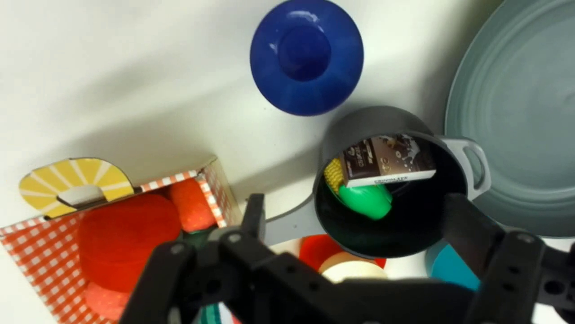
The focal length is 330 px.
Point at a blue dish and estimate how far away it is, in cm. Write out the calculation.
Pixel: (307, 57)
Edges: (250, 57), (363, 57)
Apparent size = 363 - 250 = 113 px
Actual size ≈ 7.6 cm
Distance from the camera = focal length × actual size / apparent size = 330 × 7.6 / 113 = 22.2 cm
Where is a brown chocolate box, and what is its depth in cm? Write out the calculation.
Pixel: (388, 159)
Edges: (341, 165), (430, 153)
Apparent size = √((430 - 341)² + (165 - 153)²) = 90 px
Actual size ≈ 7.6 cm
Distance from the camera = focal length × actual size / apparent size = 330 × 7.6 / 90 = 27.9 cm
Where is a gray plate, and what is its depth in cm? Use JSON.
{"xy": [525, 125], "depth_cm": 31.1}
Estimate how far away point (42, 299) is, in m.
0.280
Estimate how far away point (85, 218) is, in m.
0.250
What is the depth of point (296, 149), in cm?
33.1
